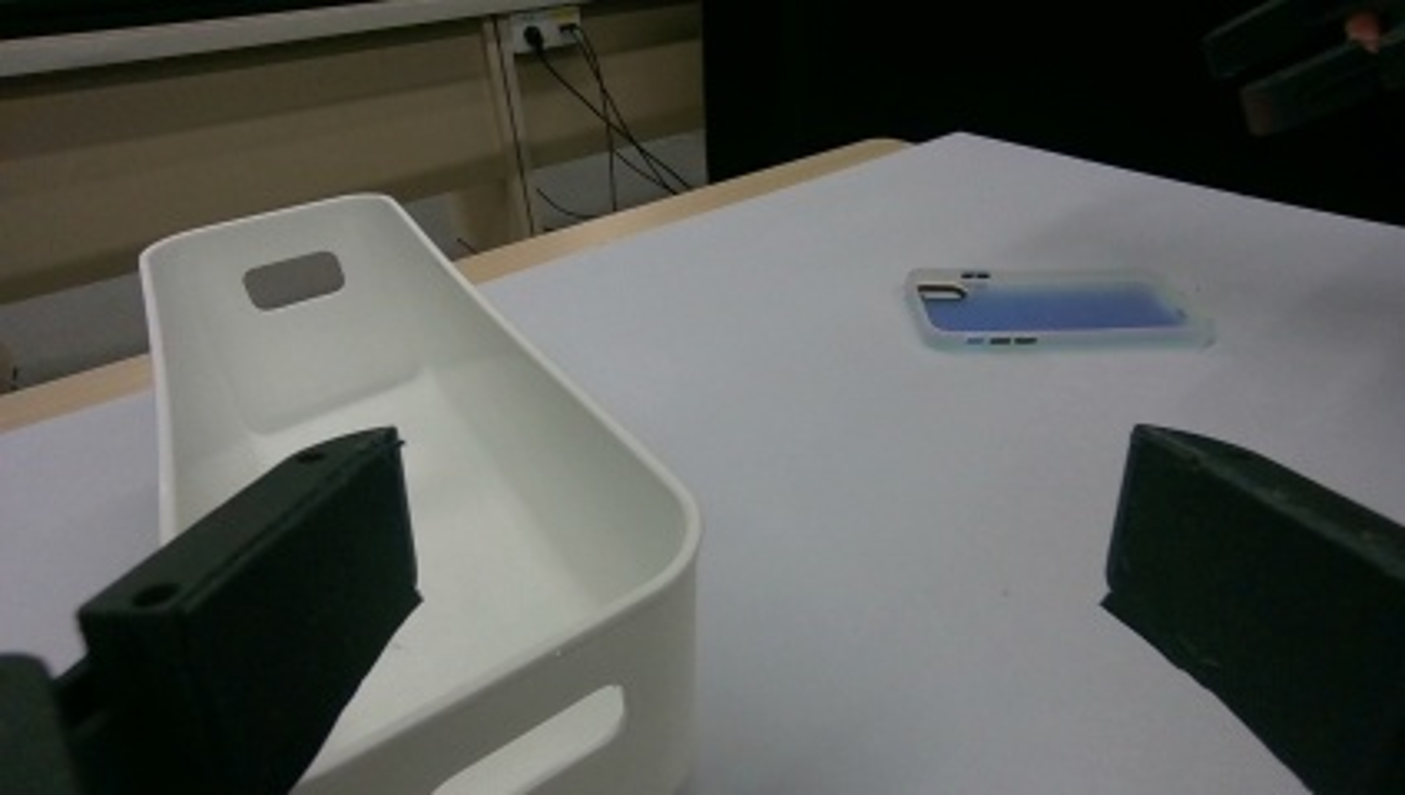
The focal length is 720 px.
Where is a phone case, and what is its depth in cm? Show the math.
Pixel: (989, 309)
Opposite edges: (915, 308), (1197, 313)
Apparent size = sqrt((1197 - 915)^2 + (313 - 308)^2) = 282 px
True size ≈ 15.5 cm
Depth = focal length * true size / apparent size = 720 * 15.5 / 282 = 39.6 cm
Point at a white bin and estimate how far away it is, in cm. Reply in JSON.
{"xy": [525, 697], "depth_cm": 12.7}
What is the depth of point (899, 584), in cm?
25.4
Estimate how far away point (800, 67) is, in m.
1.463
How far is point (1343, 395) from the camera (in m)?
0.334
